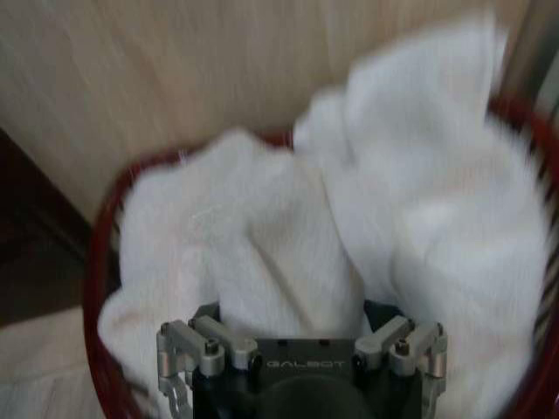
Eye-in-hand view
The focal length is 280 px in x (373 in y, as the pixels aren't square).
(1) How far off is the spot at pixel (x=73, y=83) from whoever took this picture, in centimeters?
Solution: About 24.8 cm.
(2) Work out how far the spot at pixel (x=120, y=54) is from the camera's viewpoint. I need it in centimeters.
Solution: About 23.7 cm.
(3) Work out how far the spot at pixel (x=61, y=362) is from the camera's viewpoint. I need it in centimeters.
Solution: About 66.1 cm.
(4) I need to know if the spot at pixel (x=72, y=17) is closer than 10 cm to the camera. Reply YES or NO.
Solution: NO.
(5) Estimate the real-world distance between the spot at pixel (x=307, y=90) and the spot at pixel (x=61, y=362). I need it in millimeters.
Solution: About 766 mm.
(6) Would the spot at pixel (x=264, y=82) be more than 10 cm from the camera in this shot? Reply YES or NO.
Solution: YES.
